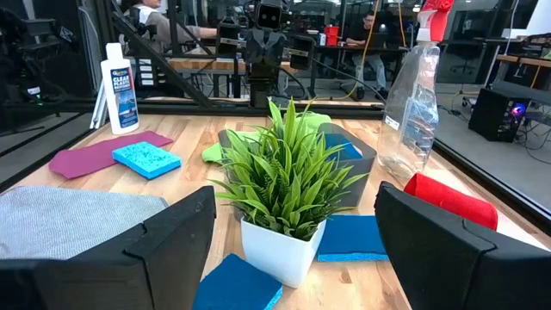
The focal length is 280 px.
Q: From which side of the photo should a sideways-moving cover start so that the plant stays visible longer than the sponge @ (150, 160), right or left?
A: Left.
Q: Which of the plant or the sponge would come nearer the other if slid rightward in the camera's view?
A: The sponge.
Q: From the viewpoint of someone looking out from the camera, is the grey cloth @ (60, 220) on their left or right?
A: Left.
Q: If a depth map placed the plant at the distance where the sponge really is, would the mapped distance for the plant be too low or too high?
A: Too high.
Q: Is it correct to say that the sponge sits nearer to the camera than the plant?
A: No.
